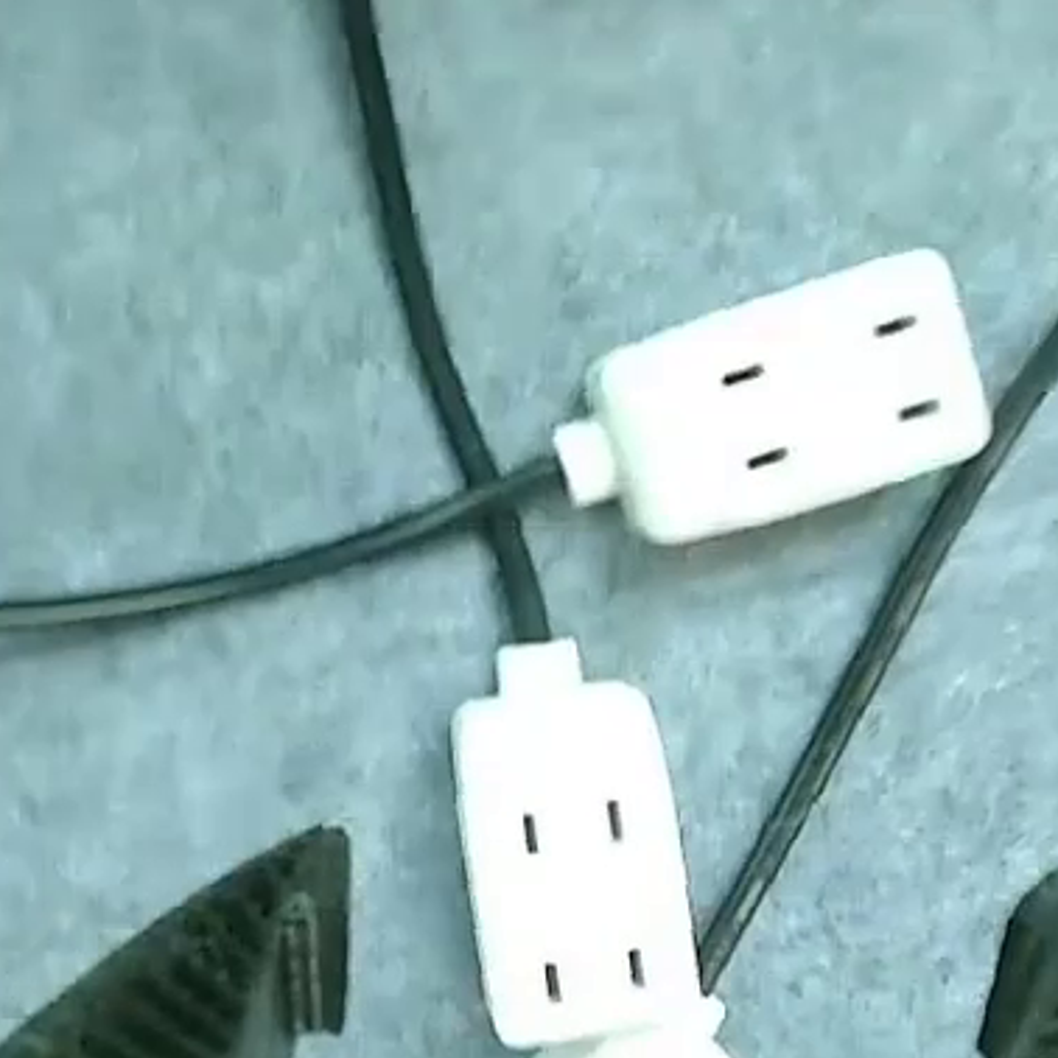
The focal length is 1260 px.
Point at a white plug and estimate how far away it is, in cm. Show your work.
Location: (832, 390)
Edges: (566, 476), (971, 344)
Apparent size = √((971 − 566)² + (476 − 344)²) = 426 px
Real size ≈ 6.2 cm
Depth = focal length × real size ÷ apparent size = 1260 × 6.2 ÷ 426 = 18.3 cm
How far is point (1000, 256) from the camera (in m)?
0.209
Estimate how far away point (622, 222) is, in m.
0.202
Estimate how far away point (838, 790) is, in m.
0.215
